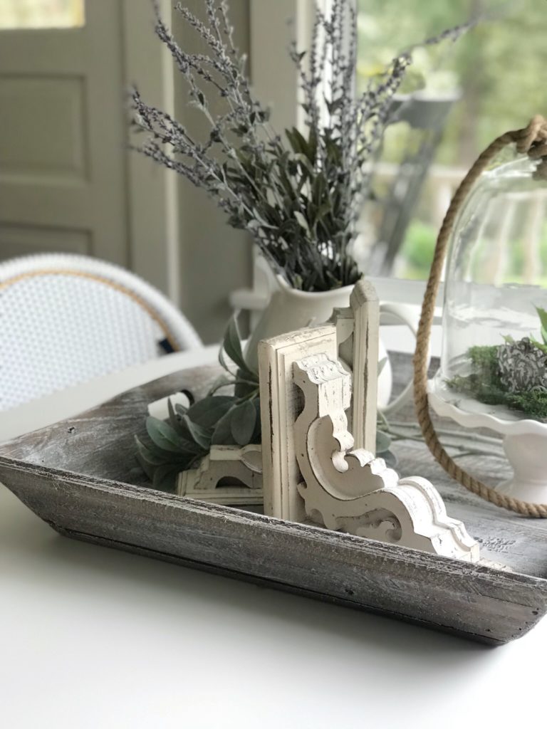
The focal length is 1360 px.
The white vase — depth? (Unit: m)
Approximately 1.53 m

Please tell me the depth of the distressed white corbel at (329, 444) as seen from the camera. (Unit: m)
Approximately 1.28 m

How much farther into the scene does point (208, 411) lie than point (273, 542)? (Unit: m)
Approximately 0.25 m

